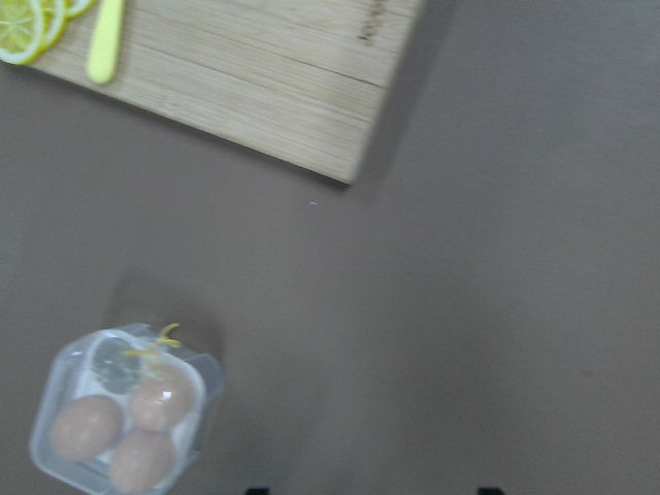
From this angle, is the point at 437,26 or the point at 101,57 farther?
the point at 101,57

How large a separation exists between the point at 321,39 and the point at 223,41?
7.1cm

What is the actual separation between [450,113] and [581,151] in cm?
8.3

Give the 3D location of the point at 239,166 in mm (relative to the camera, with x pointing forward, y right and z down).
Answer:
(351, -67, -58)

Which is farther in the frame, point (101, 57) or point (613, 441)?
point (101, 57)

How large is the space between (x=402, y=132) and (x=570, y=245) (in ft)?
0.422

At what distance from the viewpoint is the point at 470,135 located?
0.308 meters

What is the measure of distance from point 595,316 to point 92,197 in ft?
1.235

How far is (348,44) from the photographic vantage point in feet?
1.013

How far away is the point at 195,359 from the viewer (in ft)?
1.145

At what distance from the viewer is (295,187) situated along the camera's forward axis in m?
0.341

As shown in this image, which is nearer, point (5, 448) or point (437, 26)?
point (437, 26)

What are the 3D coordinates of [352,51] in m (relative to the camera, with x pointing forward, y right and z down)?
(0.308, 0.013, -0.126)

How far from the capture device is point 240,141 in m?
0.334

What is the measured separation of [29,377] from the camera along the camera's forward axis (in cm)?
40.8

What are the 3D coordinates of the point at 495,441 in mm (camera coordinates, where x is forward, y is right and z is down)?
(314, 108, 129)

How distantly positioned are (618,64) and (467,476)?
10.96 inches

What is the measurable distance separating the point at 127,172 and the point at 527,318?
31.2cm

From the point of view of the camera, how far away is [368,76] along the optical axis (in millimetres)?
306

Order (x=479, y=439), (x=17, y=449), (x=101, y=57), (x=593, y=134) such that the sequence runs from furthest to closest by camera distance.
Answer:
(x=17, y=449) → (x=101, y=57) → (x=479, y=439) → (x=593, y=134)

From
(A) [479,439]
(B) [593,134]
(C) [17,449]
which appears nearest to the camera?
(B) [593,134]

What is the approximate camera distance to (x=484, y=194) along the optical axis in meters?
0.309

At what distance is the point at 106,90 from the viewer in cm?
35.7
